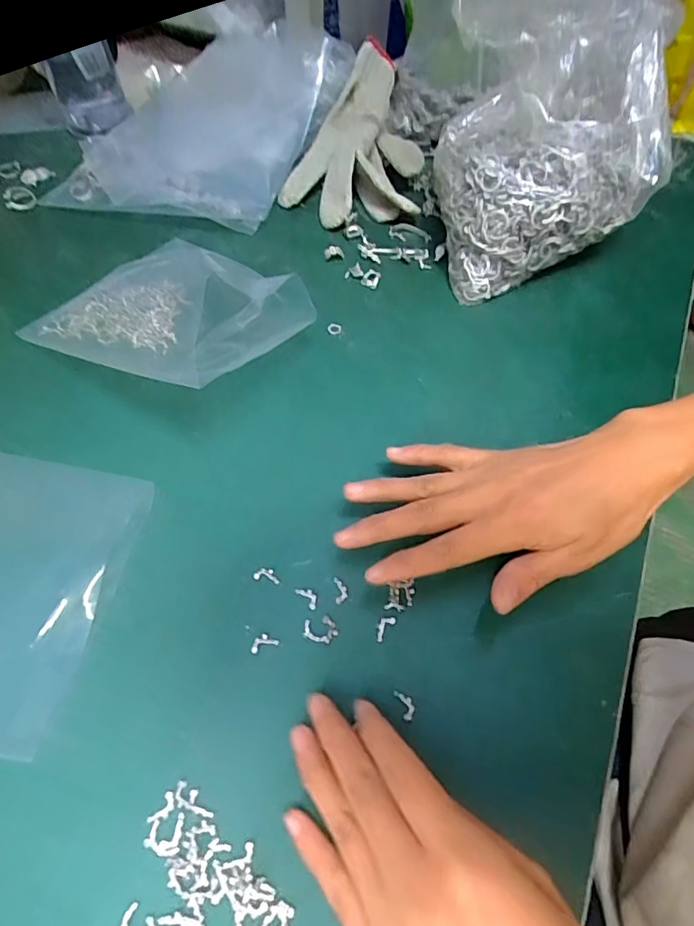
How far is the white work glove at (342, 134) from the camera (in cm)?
46.7
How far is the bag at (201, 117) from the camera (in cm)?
47.6
